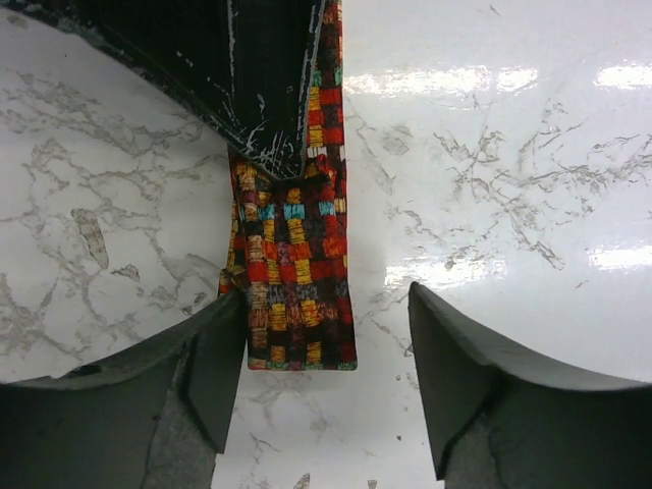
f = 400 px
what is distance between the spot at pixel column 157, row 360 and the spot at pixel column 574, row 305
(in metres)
About 0.186 meters
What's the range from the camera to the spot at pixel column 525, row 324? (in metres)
About 0.189 meters
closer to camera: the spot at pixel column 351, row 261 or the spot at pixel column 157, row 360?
The spot at pixel column 157, row 360
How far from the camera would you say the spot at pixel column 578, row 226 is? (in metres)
About 0.184 meters
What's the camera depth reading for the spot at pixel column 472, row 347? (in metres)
About 0.088 meters
